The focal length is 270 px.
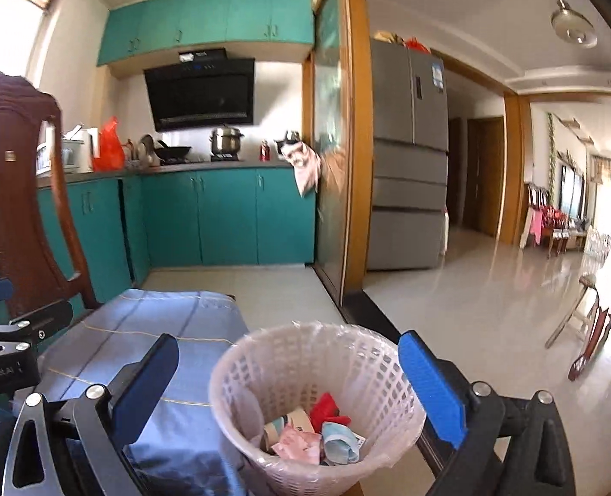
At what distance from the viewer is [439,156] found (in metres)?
1.812

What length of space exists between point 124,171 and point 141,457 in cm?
158.3

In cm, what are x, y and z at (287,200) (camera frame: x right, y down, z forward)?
(-12.8, -33.5, 186.2)

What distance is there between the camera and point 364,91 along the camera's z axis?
1284 mm

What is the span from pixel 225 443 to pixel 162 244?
1816 millimetres

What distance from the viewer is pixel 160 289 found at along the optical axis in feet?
5.060

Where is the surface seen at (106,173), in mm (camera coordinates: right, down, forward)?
(-1053, -415, 1084)

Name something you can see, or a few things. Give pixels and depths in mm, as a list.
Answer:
- blue checked cloth (197, 364): 380 mm
- white lattice trash basket (316, 410): 402 mm

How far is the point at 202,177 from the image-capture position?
1.699 metres

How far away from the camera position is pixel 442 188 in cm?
188.8

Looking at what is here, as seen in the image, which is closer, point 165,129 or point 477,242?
point 165,129

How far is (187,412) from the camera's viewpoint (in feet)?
0.912

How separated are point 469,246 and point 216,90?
128.93 inches

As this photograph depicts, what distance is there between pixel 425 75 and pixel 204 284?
2292 millimetres

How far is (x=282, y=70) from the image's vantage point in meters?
2.062

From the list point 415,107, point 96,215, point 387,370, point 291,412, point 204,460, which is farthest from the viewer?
point 415,107

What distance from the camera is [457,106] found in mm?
3892

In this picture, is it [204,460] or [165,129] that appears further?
[165,129]
